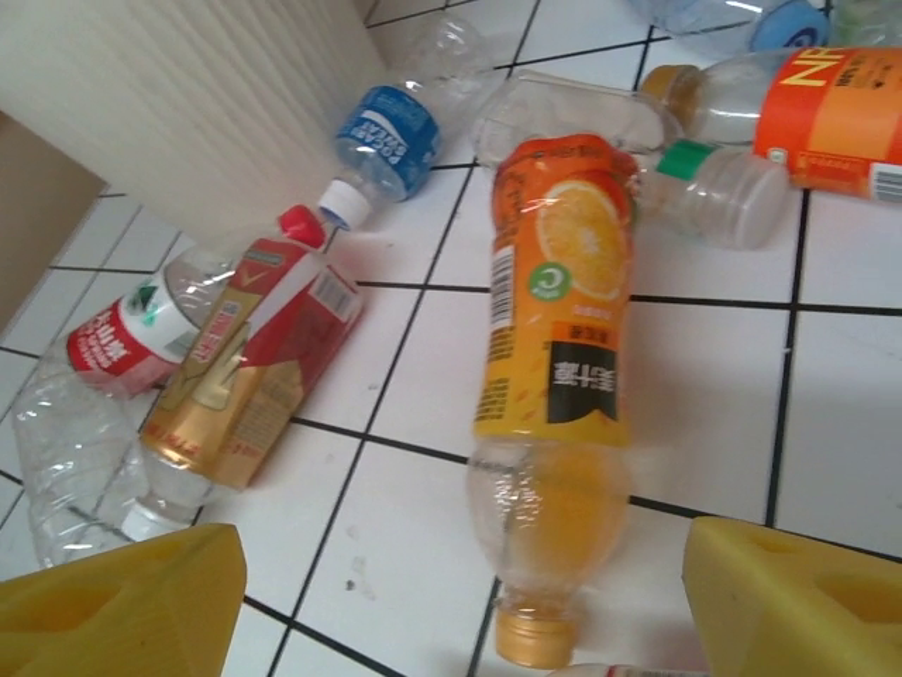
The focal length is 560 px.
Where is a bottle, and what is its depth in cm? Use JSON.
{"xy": [389, 141], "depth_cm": 35.1}
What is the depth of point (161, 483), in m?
0.297
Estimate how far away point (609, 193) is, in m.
0.217
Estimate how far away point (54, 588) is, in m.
0.069
